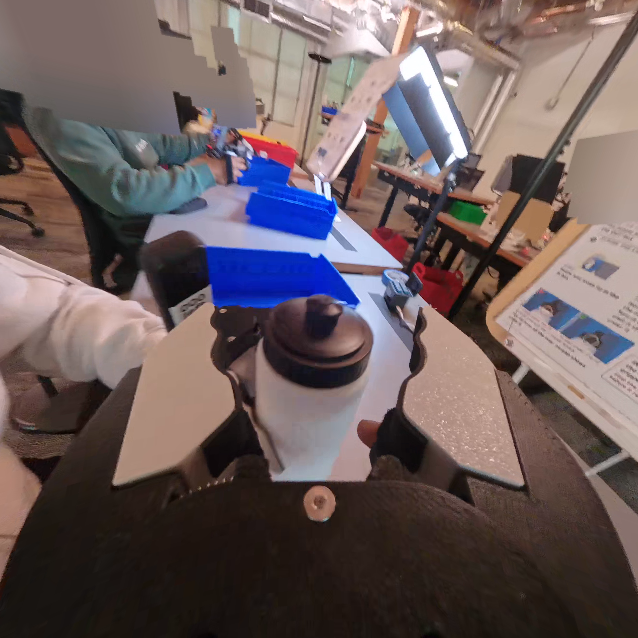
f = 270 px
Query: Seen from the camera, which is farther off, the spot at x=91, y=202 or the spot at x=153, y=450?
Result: The spot at x=91, y=202.
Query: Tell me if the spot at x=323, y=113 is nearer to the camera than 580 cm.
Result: Yes.
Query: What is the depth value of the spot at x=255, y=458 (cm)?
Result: ~6.1 cm.
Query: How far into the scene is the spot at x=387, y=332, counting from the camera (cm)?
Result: ~64.5 cm.
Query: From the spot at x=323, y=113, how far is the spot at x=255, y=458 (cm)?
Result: ~519.9 cm.
